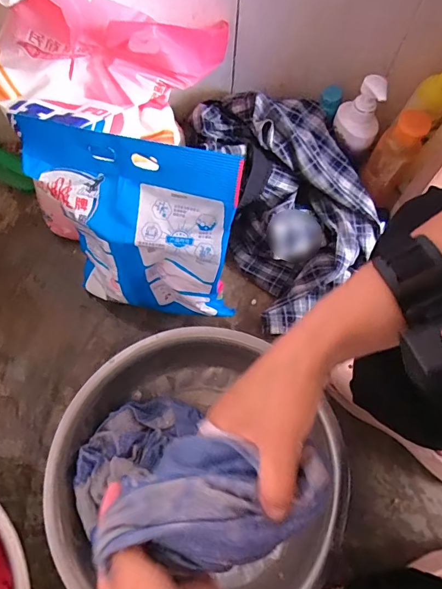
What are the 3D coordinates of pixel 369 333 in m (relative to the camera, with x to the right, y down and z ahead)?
(0.092, 0.024, 0.257)

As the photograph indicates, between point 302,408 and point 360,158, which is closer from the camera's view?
point 302,408

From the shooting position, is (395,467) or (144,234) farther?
(395,467)

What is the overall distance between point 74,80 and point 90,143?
0.190 metres

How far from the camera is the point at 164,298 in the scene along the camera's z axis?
0.640 m

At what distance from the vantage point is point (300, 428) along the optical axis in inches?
9.84

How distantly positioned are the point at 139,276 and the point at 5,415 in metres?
0.292

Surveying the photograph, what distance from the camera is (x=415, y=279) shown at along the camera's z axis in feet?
0.818

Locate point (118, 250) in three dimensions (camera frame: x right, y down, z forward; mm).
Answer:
(-129, -56, 528)

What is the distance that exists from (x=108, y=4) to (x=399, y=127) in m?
0.428

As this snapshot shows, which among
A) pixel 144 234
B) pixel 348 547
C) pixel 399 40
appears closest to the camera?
pixel 144 234

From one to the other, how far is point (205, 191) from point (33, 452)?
0.443 meters

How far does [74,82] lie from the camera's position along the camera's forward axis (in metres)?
0.600

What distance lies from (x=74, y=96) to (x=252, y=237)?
341mm

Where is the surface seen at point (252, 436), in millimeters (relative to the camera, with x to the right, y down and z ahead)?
(20, 89, 262)

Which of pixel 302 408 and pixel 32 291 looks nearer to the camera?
pixel 302 408

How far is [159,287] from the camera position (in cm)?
62.2

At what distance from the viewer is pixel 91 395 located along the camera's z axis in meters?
0.539

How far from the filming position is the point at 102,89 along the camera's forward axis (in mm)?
590

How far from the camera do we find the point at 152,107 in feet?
2.060

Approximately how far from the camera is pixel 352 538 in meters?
0.570

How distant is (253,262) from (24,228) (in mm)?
405

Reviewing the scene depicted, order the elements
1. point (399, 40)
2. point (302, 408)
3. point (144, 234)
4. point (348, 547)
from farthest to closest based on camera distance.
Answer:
point (399, 40), point (348, 547), point (144, 234), point (302, 408)
